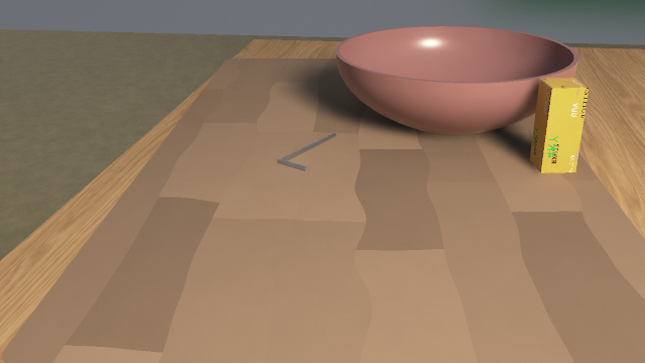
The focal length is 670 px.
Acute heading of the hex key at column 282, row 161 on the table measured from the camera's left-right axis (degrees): 53
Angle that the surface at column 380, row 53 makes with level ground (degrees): 63
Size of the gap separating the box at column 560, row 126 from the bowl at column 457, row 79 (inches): 0.2
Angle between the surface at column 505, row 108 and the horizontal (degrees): 61
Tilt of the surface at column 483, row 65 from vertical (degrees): 43
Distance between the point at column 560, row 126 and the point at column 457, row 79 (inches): 8.8
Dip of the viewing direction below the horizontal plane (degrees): 25
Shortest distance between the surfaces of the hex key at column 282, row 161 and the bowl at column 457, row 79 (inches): 1.6
